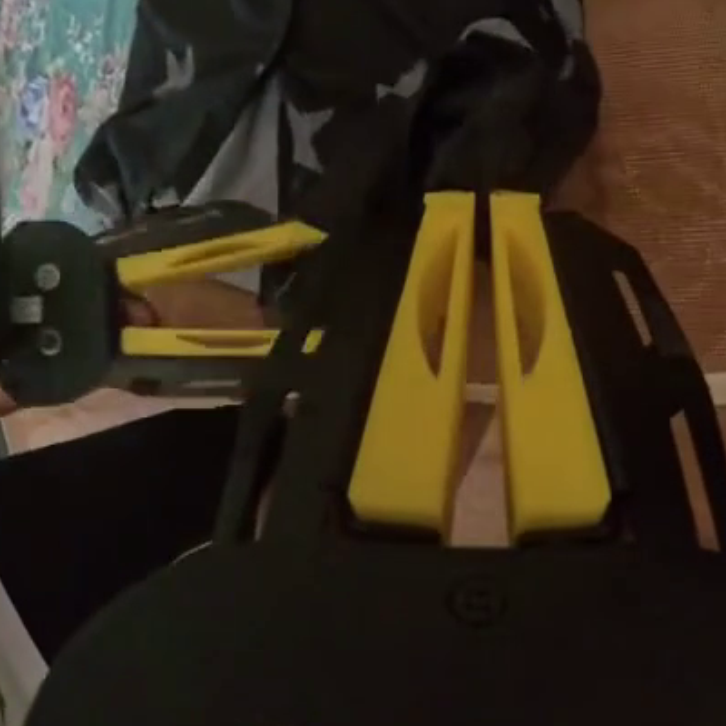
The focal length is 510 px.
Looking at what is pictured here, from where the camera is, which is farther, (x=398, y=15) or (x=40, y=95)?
(x=40, y=95)

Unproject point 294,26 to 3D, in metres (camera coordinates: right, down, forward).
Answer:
(-0.065, -0.256, 0.342)

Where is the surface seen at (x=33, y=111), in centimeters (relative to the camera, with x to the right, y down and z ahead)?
(-56.0, -35.4, 68.5)

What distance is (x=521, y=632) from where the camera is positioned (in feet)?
0.17

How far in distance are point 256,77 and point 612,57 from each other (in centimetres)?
28.3

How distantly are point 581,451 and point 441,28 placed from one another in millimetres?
302

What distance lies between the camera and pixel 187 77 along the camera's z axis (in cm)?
42.2

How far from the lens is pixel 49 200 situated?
66.9 cm

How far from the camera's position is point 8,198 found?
2.632ft

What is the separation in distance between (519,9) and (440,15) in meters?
0.06

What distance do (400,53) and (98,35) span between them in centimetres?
49.4

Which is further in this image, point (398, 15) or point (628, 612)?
point (398, 15)

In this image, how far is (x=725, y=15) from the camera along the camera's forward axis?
18.1 cm

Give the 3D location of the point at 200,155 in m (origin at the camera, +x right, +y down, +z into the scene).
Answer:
(-0.153, -0.176, 0.427)

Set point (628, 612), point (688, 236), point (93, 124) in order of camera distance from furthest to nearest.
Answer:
point (93, 124) > point (688, 236) > point (628, 612)

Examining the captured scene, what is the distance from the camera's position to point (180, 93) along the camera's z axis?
1.404ft

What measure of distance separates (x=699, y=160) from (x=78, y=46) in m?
0.76

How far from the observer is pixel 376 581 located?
58mm

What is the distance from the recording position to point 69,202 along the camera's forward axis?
62.1cm

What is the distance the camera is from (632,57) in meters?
0.22

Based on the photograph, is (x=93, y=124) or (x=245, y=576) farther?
(x=93, y=124)

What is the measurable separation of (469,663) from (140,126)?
1.747 ft

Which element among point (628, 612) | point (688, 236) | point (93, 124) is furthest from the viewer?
point (93, 124)
